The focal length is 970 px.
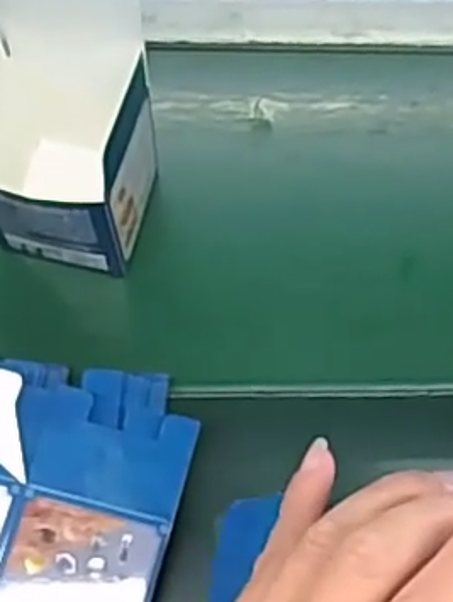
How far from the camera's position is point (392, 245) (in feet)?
2.133

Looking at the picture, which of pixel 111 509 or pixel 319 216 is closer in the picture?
pixel 111 509

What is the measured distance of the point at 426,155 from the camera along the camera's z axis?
0.647 meters

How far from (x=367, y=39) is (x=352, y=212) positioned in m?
0.121

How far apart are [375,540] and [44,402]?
332 millimetres

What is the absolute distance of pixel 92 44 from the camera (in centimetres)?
51.2

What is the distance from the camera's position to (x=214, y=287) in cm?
64.7

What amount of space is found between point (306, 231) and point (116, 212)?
14.5cm

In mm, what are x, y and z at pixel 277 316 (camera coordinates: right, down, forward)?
(35, 10, 652)

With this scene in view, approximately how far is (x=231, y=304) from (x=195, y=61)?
167mm

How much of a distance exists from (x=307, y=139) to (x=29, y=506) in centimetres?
30.0

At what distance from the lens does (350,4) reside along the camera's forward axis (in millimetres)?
668

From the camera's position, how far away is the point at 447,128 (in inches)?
25.49

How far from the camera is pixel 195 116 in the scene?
0.648 metres

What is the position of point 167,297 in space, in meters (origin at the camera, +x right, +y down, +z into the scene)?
(-0.039, -0.002, 0.642)

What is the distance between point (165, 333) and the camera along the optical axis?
644 millimetres

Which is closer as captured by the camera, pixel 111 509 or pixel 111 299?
pixel 111 509

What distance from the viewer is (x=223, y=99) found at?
0.654 m

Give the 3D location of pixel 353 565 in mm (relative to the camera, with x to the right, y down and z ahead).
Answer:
(30, 61, 221)

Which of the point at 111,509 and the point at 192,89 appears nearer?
the point at 111,509

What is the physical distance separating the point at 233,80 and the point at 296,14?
0.214 ft
